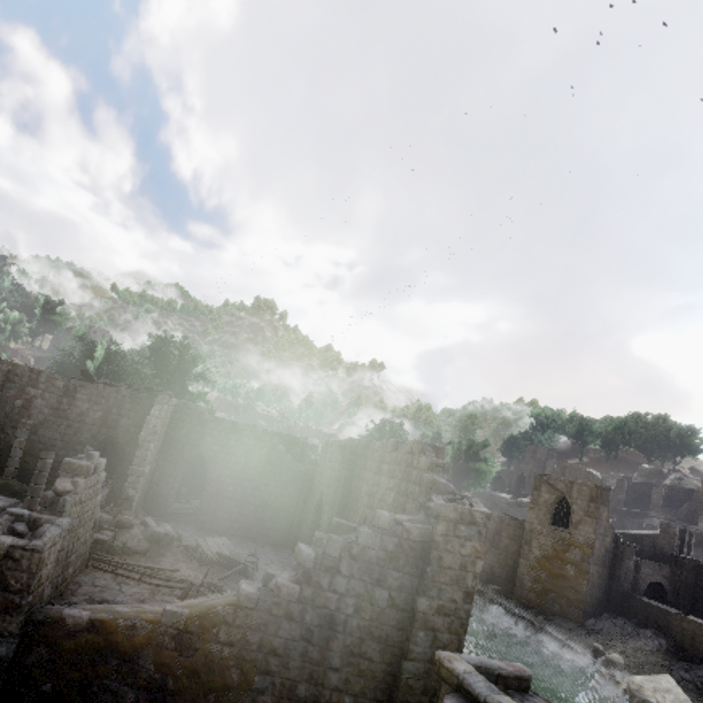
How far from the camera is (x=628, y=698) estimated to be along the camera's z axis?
31325 millimetres

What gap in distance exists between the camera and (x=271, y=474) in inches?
1215

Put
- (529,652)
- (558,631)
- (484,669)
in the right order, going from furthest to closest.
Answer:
(558,631) → (529,652) → (484,669)

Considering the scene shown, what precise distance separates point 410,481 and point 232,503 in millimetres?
18146

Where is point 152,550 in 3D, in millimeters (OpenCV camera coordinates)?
(-8660, 8703, 21164)

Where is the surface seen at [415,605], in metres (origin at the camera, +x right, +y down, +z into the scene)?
(1.43, 5.98, 11.94)

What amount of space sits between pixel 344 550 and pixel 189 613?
12.5 feet

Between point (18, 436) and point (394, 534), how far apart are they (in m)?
22.4

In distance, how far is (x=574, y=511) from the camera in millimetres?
45885

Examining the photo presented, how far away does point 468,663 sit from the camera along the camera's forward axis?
27.2ft

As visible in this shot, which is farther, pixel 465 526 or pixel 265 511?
pixel 265 511

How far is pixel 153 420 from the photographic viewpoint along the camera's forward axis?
25.8 meters

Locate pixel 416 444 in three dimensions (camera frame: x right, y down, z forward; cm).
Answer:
(186, 284, 1544)

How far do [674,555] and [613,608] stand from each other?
860 cm

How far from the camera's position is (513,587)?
48.7 m

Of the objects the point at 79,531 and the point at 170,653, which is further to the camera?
the point at 79,531

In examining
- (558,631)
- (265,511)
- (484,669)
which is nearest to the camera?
(484,669)

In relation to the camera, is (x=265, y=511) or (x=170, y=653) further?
(x=265, y=511)

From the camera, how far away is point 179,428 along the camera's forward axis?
98.4 feet

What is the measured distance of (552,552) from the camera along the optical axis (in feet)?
151

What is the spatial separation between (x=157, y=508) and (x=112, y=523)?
26.5 ft

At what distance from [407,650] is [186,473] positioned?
1200 inches

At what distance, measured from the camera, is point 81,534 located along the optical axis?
49.2 feet
